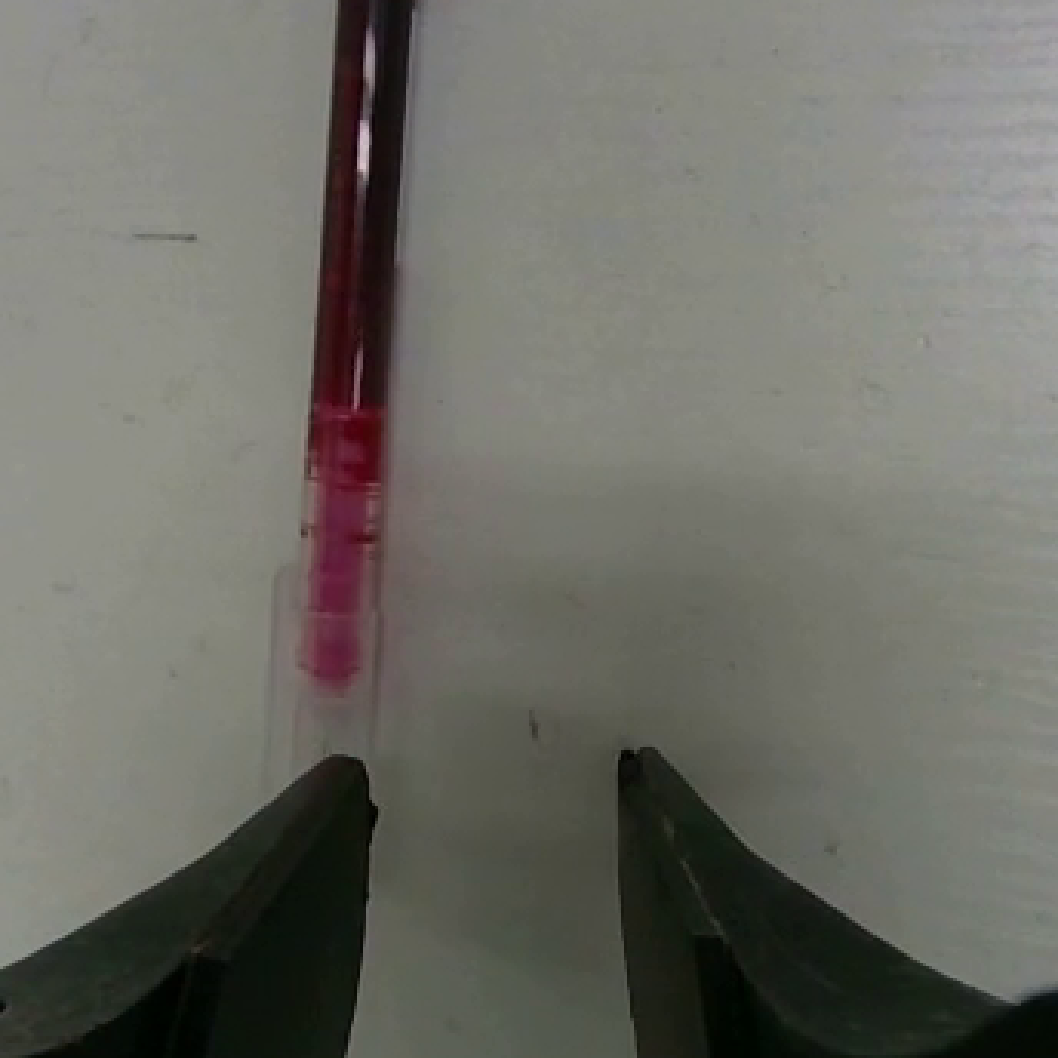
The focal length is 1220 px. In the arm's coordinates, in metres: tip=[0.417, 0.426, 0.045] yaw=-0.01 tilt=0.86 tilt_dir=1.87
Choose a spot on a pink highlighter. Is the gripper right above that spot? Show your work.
Pink highlighter: pixel (321, 635)
Going straight down, the gripper lands at: (504, 771)
Error right in the image: about -0.023 m
Error up in the image: about 0.018 m
Image right, in the arm's axes = (cos(yaw), sin(yaw)) = (cos(-0.01), sin(-0.01)) = (1.000, -0.010)
Image up, in the arm's axes = (-sin(yaw), cos(yaw)) = (0.010, 1.000)
Move = error right * image right + error up * image up = -0.023 * (1.000, -0.010) + 0.018 * (0.010, 1.000) = (-0.023, 0.018) m
Goal = tip + move = (0.417, 0.426) + (-0.023, 0.018) = (0.394, 0.444) m
Length of the move = sqrt((-0.023)^2 + 0.018^2) = 0.029 m
Lined up (within 0.02 m)? 0.029 >= 0.02, so no
